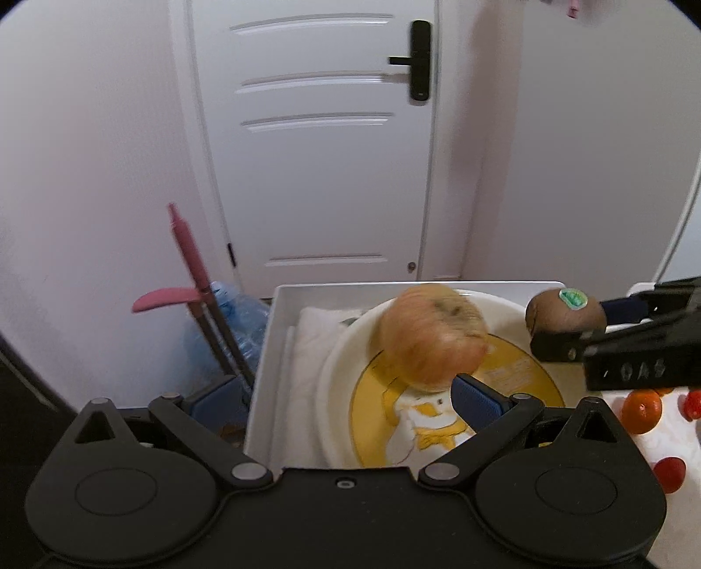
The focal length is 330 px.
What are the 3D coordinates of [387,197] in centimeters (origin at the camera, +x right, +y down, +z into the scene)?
(14.6, -37.9, 111.6)

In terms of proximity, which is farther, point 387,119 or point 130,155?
point 387,119

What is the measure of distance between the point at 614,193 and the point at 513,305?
17.77 inches

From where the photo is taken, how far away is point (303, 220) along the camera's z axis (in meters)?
1.175

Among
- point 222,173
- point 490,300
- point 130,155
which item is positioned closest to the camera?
point 490,300

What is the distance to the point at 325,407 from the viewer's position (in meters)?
0.181

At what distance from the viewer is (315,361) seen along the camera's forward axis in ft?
0.777

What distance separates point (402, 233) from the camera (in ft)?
3.996

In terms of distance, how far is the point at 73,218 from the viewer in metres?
0.459

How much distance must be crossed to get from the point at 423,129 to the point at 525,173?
37.3 cm

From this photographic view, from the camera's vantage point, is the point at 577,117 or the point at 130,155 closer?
the point at 577,117

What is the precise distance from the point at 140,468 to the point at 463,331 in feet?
0.570

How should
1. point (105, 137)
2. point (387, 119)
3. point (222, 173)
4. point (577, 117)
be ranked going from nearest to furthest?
point (577, 117)
point (105, 137)
point (387, 119)
point (222, 173)

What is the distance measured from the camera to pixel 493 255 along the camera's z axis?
3.377ft

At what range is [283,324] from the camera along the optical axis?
0.245m

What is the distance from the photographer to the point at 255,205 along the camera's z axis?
1119mm

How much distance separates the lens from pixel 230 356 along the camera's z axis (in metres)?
0.484

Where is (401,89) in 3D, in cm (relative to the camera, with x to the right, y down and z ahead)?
(17.3, -67.1, 84.9)

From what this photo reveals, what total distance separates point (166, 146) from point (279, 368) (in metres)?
0.924

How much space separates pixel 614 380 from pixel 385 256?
3.969ft

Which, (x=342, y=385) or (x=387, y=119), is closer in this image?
(x=342, y=385)

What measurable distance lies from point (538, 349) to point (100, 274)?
0.765 metres

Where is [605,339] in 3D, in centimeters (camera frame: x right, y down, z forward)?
(12.2, 1.7, 11.7)
